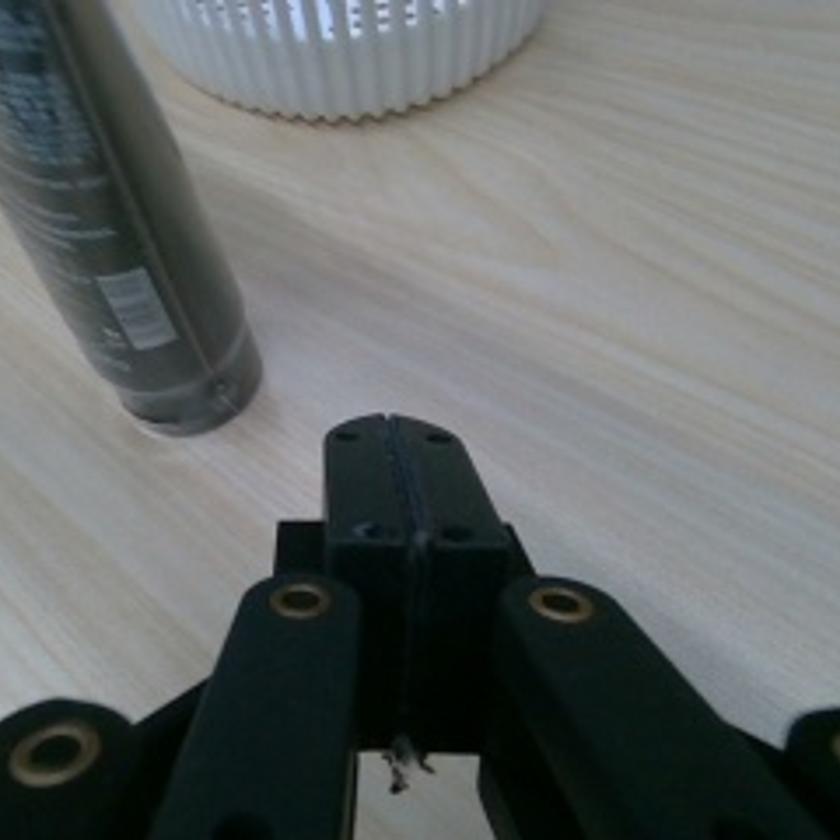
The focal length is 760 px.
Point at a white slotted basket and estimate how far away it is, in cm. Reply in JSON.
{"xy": [320, 61], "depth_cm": 21.7}
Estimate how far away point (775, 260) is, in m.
0.189
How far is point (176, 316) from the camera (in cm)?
15.2
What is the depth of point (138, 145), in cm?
12.2
